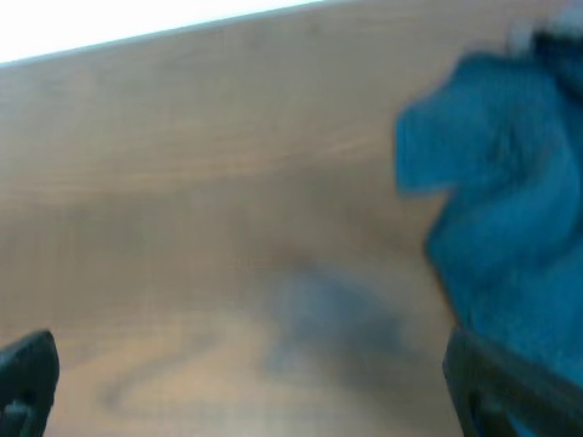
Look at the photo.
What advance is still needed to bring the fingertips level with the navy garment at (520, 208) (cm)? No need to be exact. About 22 centimeters.
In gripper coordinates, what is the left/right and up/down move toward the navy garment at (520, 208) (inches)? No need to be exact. Shift 9 inches to the right and 2 inches down.
